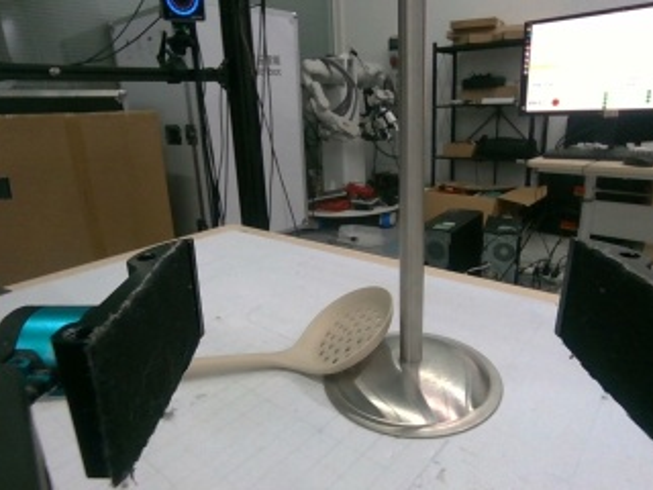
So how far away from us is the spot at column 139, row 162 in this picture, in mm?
2046 millimeters.
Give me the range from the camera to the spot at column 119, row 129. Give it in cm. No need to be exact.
196 centimeters.
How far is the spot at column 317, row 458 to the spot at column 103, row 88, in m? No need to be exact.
2.31 meters.
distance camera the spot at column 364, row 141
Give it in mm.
3544 millimeters.
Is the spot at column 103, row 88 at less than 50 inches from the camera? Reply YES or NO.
NO.
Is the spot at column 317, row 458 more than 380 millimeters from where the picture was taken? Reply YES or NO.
NO.
